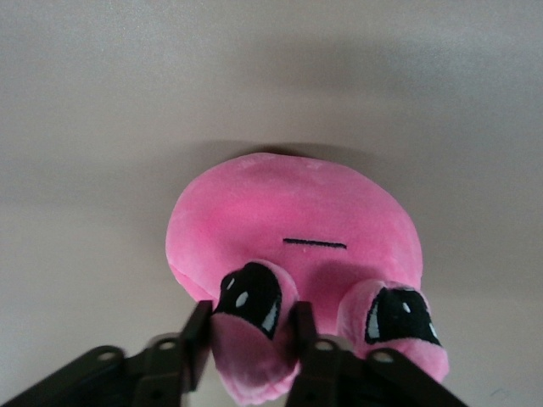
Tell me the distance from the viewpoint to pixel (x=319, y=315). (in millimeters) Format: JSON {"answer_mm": 181}
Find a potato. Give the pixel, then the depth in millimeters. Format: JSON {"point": null, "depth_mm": null}
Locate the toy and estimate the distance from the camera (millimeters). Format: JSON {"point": [293, 254], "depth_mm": 185}
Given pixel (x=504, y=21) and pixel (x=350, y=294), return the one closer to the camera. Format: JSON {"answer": "pixel (x=350, y=294)"}
